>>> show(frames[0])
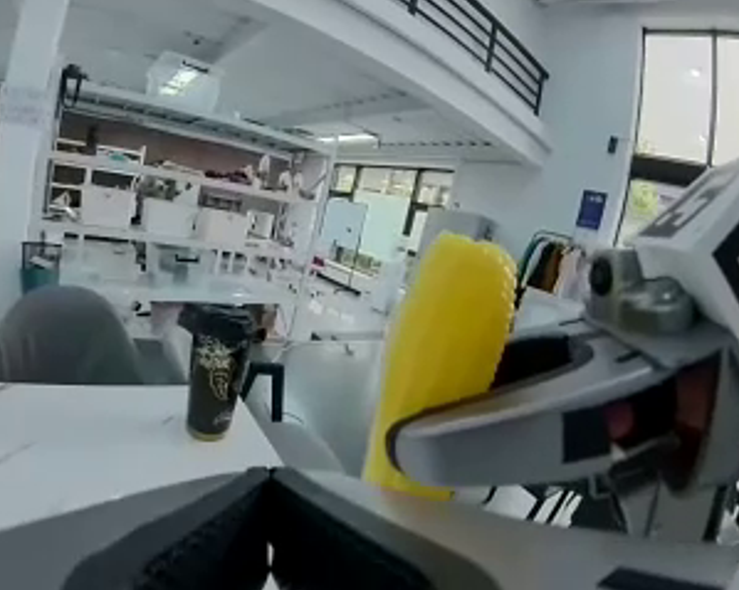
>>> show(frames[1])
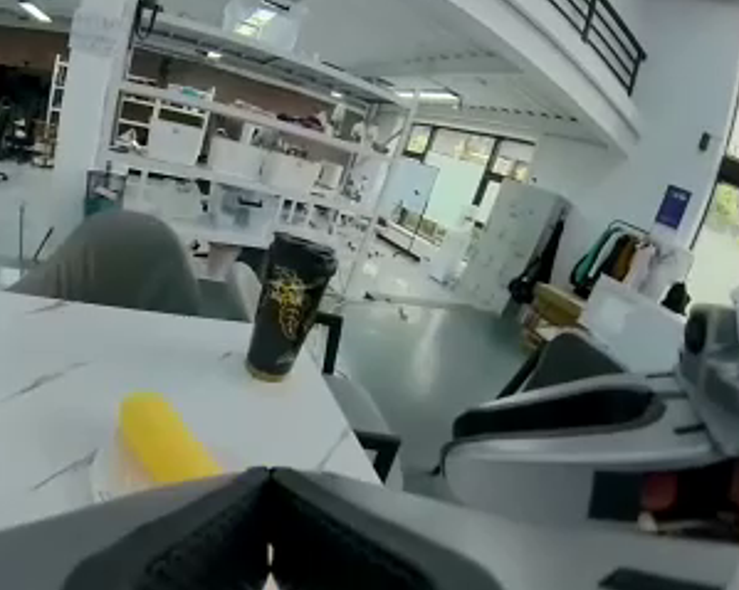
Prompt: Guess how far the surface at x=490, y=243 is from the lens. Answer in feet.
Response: Roughly 16.2ft from the viewpoint.

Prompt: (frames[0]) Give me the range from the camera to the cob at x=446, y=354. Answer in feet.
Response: Looks like 0.5ft.

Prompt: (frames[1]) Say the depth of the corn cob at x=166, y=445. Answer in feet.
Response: 0.9ft from the camera.

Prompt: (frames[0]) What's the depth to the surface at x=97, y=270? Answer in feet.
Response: The surface at x=97, y=270 sits about 6.9ft away.

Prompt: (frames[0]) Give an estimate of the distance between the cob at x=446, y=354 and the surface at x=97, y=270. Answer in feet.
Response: Looks like 8.9ft.

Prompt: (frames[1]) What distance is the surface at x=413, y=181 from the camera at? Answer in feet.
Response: Around 18.0ft.

